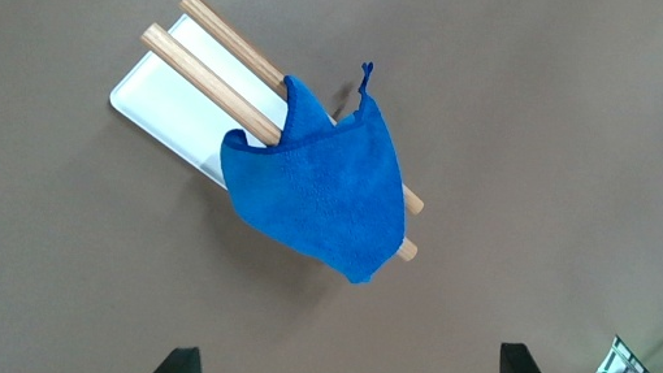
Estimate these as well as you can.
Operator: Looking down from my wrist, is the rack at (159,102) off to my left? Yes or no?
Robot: Yes.
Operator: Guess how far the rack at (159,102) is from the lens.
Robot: 41.8 cm.
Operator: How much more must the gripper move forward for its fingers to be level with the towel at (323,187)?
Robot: 17.2 cm.
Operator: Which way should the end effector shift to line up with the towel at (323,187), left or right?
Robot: Left.
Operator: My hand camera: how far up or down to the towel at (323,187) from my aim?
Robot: Up: 3.2 cm.
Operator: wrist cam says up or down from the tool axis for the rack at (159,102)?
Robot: Up.
